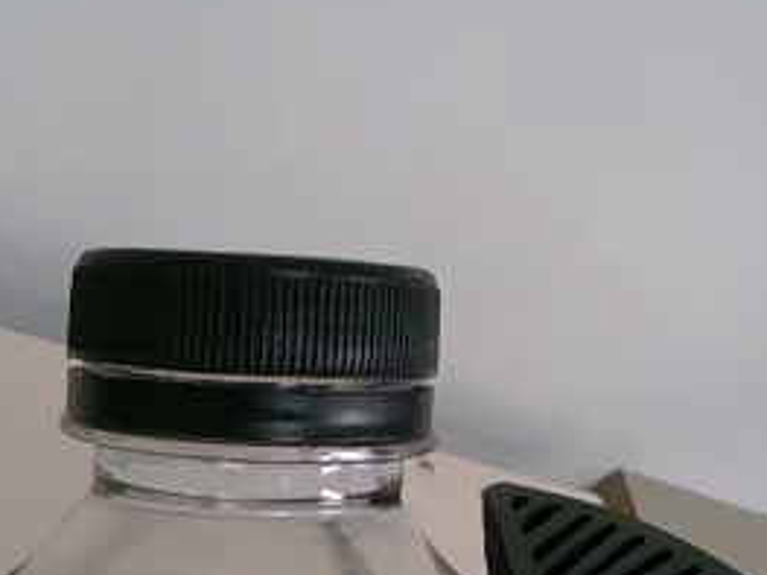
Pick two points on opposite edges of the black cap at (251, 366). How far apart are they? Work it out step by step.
Actual size ≈ 1.6 cm
Edges: (247, 443), (257, 256)
Size in pixels = √((257 - 247)² + (443 - 256)²) = 187 px
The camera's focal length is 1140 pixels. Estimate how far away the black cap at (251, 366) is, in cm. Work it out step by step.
Distance = focal length × actual size / size in pixels = 1140 × 1.6 / 187 = 9.8 cm
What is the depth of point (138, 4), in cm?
54.0
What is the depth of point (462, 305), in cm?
72.7
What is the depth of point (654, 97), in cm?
59.5
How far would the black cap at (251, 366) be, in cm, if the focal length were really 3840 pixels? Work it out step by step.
Distance = focal length × actual size / size in pixels = 3840 × 1.6 / 187 = 32.9 cm
